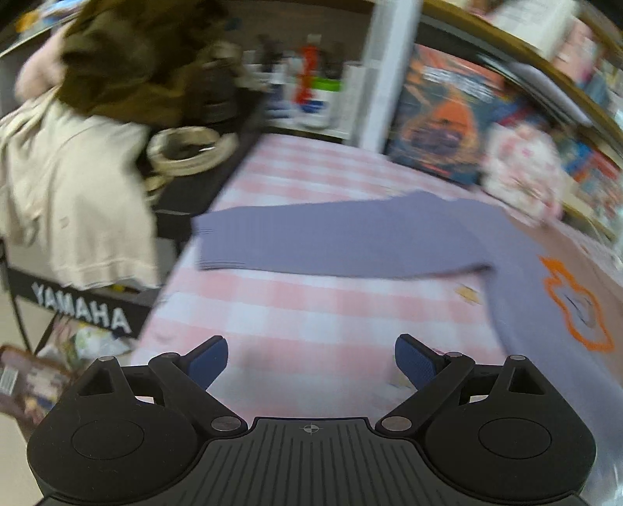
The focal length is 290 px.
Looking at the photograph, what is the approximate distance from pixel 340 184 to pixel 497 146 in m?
0.338

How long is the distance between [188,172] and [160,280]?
117 mm

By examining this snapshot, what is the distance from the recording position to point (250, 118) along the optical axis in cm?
37.4

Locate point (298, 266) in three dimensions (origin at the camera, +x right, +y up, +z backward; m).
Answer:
(-0.012, 0.001, -0.241)

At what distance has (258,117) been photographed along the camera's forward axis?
1.350 ft

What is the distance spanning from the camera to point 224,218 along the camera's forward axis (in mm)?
269

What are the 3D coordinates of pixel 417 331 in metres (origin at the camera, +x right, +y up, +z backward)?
(0.082, -0.049, -0.213)

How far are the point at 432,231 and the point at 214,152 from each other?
0.829 ft

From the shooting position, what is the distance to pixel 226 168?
0.309 m

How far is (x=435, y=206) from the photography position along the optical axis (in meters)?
0.335

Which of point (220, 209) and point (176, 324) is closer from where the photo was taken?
point (176, 324)

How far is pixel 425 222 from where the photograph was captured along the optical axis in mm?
314

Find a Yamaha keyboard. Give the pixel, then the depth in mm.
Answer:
(84, 311), 636 mm

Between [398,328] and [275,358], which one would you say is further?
[398,328]

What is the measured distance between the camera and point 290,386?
165mm

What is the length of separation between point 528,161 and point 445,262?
36.1 centimetres

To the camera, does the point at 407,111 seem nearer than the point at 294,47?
Yes

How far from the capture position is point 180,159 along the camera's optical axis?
286mm

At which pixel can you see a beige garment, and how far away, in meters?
[70, 187], 0.218 meters
